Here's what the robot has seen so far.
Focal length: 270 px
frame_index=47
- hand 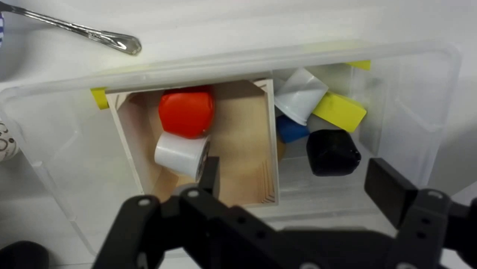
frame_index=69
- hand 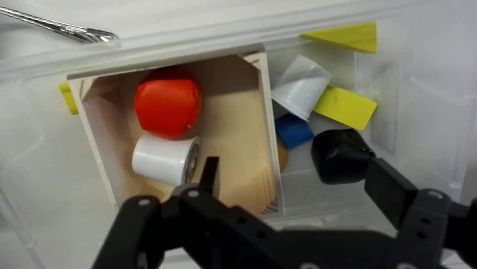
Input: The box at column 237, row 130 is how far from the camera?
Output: 25.2 cm
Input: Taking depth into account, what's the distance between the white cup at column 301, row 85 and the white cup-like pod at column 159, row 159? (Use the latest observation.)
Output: 13.2 cm
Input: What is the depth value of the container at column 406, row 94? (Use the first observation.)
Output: 26.2 cm
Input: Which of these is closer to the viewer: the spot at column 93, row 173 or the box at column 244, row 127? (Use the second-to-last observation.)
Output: the box at column 244, row 127
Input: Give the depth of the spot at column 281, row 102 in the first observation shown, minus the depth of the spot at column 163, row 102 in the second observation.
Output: 7.1 cm
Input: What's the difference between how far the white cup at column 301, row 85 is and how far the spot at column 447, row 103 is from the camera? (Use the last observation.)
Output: 4.1 cm
